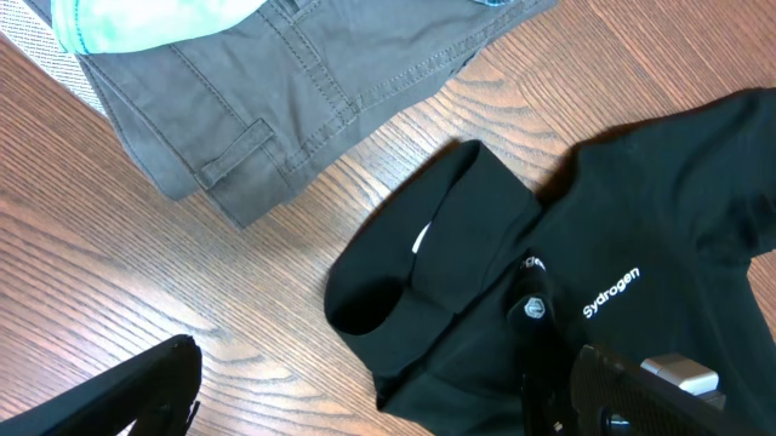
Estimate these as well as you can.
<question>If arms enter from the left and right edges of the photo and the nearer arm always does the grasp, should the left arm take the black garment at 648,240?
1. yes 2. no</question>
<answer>2.</answer>
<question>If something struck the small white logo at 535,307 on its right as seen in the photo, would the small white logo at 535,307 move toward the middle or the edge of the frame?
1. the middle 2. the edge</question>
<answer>1.</answer>
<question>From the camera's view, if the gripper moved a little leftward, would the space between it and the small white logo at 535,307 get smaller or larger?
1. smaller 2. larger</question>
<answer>2.</answer>
